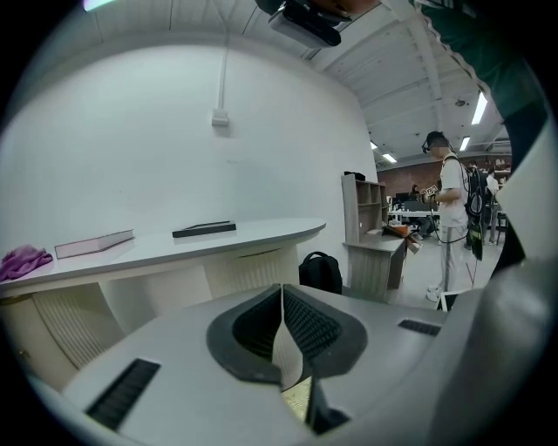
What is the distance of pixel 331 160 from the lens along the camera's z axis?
1.02 meters

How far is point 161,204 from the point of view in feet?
1.58

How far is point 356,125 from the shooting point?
1.28 metres

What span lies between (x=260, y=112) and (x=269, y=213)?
2.145 ft

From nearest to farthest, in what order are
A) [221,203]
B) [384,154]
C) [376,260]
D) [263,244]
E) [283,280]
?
[263,244], [283,280], [221,203], [376,260], [384,154]

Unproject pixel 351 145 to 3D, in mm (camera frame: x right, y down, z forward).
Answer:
(766, -834, 1199)

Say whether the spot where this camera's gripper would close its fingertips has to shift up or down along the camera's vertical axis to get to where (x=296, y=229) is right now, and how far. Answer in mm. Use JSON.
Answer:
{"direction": "up", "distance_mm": 40}

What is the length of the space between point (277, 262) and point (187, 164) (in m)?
0.62

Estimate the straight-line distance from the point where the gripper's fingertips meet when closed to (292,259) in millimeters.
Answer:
224

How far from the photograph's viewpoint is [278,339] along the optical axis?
0.32m

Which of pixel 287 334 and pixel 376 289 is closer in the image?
pixel 287 334

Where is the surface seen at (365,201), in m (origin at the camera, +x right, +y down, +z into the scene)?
(0.864, -0.210, 1.195)

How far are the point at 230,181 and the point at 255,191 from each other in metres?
0.14

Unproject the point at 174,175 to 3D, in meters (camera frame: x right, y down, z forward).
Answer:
(-0.496, -0.220, 0.502)

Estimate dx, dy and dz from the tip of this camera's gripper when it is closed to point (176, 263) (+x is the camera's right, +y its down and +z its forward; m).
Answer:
(-0.146, 0.002, 0.034)

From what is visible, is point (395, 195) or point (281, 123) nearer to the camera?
point (281, 123)

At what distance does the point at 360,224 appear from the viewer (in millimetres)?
1291

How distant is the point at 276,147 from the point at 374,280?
4.370 ft

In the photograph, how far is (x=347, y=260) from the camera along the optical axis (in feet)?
3.89

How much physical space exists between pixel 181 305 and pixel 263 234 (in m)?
0.68

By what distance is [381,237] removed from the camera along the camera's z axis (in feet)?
3.70

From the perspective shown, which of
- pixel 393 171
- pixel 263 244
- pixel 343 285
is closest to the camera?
pixel 263 244

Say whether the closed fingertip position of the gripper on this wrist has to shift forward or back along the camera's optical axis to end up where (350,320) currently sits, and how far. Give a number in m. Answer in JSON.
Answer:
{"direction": "back", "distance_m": 0.057}

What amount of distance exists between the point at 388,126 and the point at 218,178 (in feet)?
12.55

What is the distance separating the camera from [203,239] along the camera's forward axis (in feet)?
0.75

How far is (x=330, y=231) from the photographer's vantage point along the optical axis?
1.03m

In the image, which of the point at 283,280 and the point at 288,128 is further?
the point at 288,128
